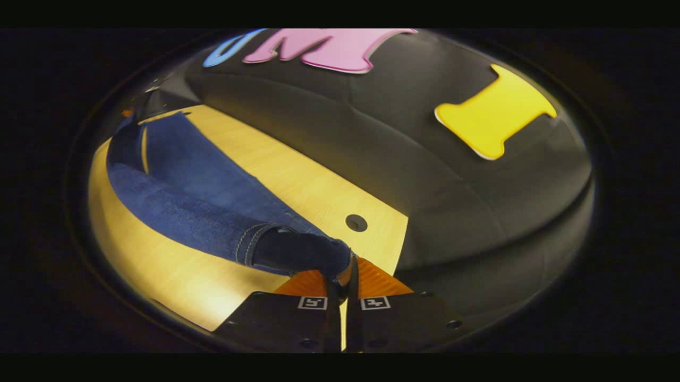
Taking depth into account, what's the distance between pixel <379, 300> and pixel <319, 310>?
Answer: 0.033 meters.
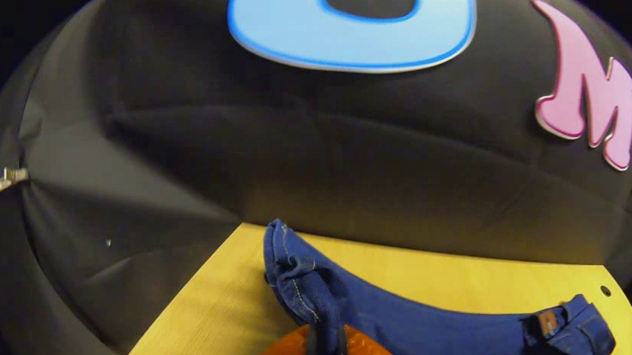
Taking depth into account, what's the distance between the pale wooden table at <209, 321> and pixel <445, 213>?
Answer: 0.420 meters.
